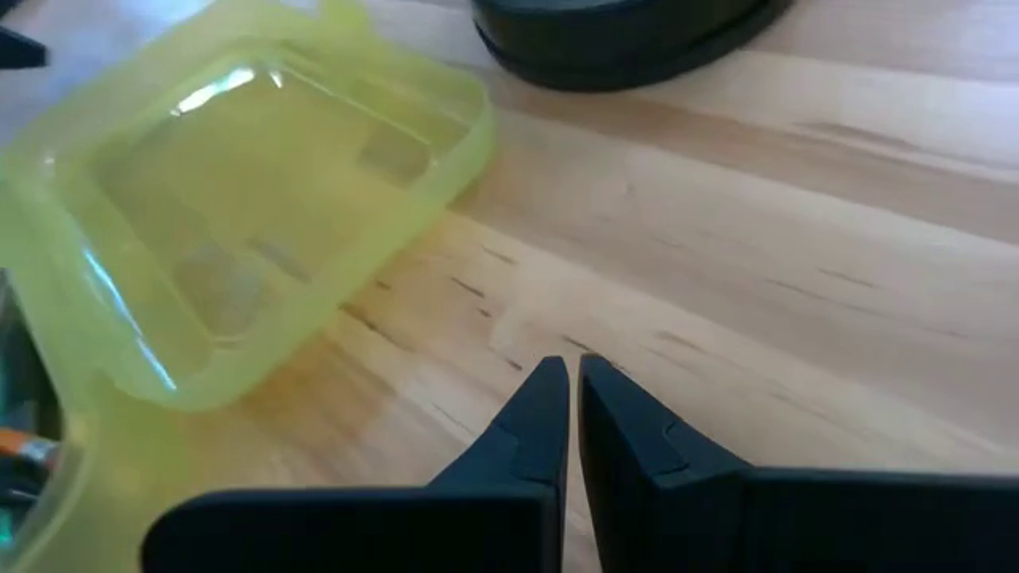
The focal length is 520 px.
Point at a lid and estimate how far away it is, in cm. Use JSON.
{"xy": [578, 45], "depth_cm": 16.6}
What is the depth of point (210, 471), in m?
0.159
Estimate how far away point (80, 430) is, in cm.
16.8
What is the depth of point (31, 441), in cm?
16.3
